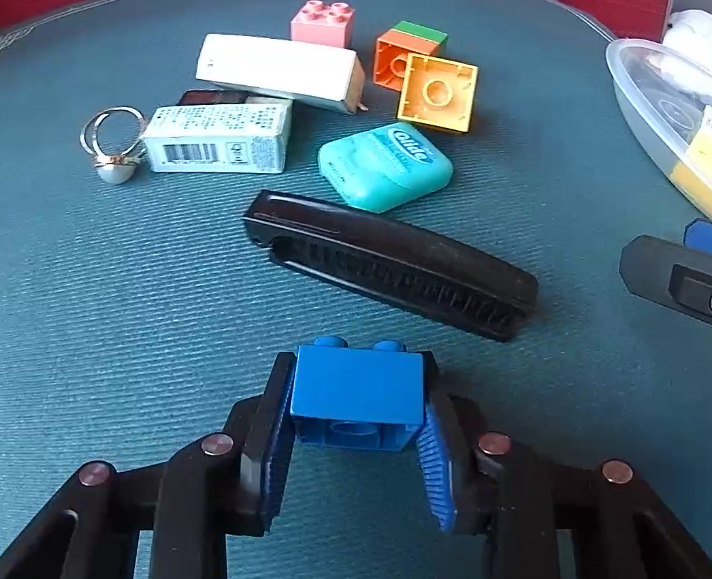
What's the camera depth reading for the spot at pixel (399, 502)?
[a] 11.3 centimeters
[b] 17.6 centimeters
[a]

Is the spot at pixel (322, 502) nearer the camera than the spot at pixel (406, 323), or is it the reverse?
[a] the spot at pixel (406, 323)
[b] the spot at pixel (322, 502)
[b]

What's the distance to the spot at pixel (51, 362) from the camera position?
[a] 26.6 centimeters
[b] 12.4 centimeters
[b]

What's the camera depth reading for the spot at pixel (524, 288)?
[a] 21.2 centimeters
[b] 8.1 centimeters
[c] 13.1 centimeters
[c]

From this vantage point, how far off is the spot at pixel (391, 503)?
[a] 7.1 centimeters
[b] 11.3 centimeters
[b]

